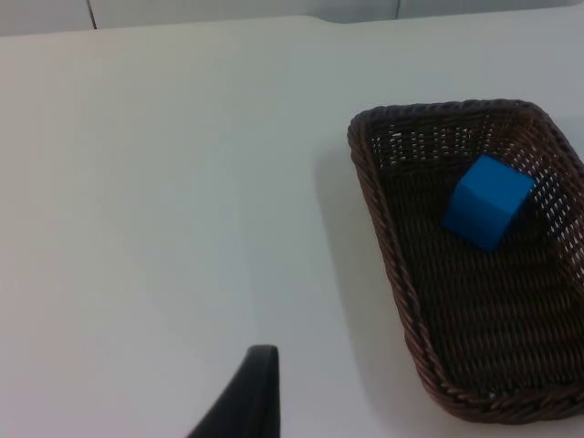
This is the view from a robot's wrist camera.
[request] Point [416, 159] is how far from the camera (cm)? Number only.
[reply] 54.1
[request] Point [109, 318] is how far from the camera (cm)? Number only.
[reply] 44.2
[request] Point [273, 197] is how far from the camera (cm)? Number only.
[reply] 53.3
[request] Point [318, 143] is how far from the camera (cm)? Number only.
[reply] 58.5
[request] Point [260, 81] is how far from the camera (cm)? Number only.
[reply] 65.1
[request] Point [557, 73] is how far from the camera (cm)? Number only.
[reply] 68.4
